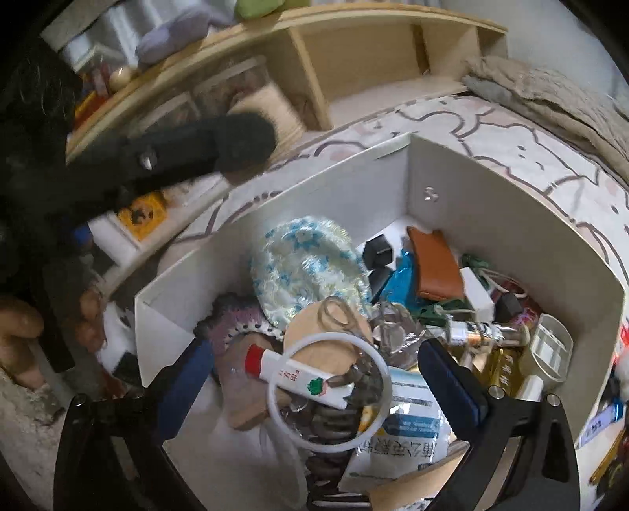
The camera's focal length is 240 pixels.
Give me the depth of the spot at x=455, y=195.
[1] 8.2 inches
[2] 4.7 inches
[1]
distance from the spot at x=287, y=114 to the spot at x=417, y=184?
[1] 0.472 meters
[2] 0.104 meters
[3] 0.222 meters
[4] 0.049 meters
[3]
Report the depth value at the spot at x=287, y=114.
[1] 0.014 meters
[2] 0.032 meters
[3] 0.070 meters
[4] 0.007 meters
[3]
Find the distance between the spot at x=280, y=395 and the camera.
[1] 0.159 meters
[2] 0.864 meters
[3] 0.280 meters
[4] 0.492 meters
[1]
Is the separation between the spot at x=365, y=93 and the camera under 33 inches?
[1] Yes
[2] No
[1]
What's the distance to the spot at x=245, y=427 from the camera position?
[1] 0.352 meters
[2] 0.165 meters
[2]
